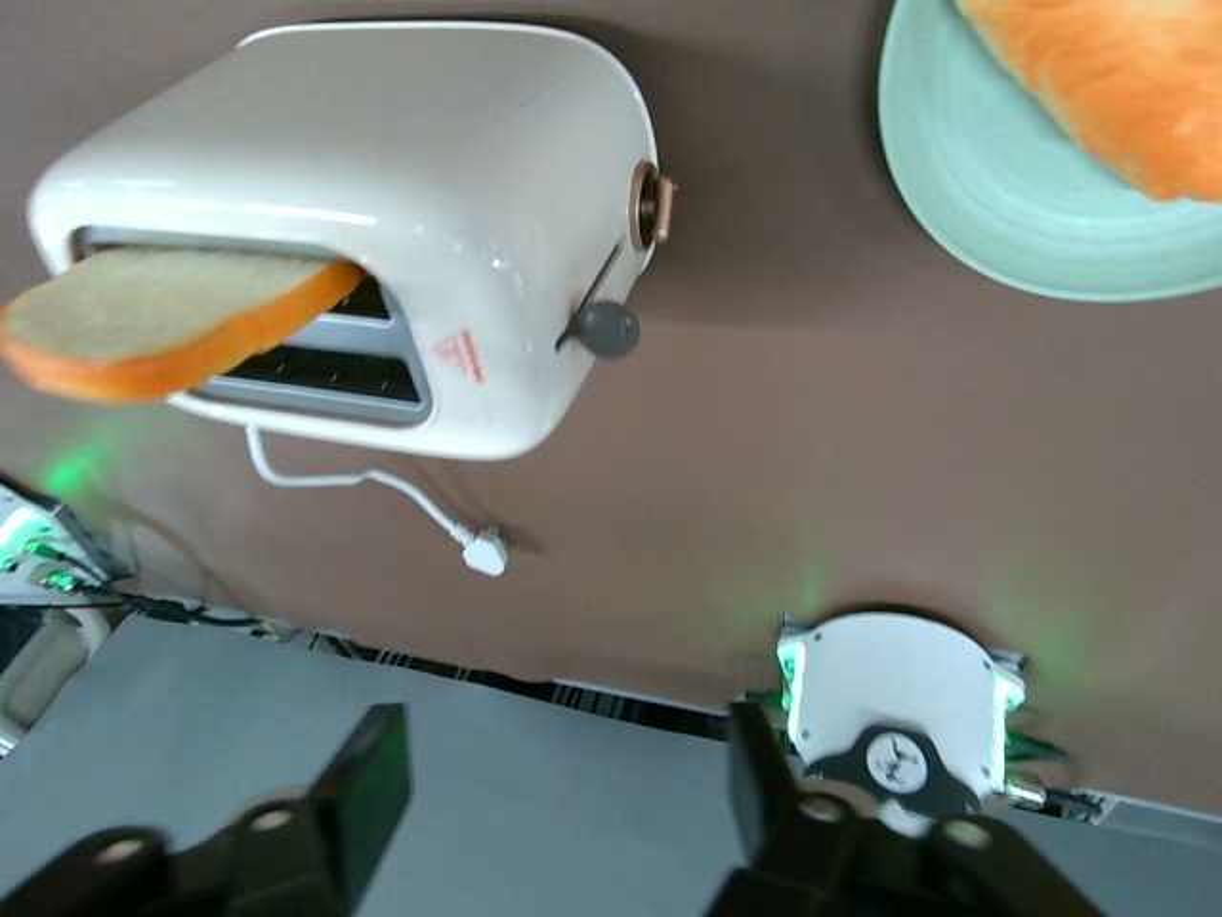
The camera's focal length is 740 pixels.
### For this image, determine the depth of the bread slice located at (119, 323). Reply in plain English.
Its depth is about 9.4 inches.

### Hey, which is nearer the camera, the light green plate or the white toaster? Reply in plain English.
It looks like the white toaster is nearer.

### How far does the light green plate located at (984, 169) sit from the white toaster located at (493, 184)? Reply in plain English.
Looks like 8.5 inches.

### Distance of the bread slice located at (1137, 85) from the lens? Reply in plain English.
About 9.8 inches from the camera.

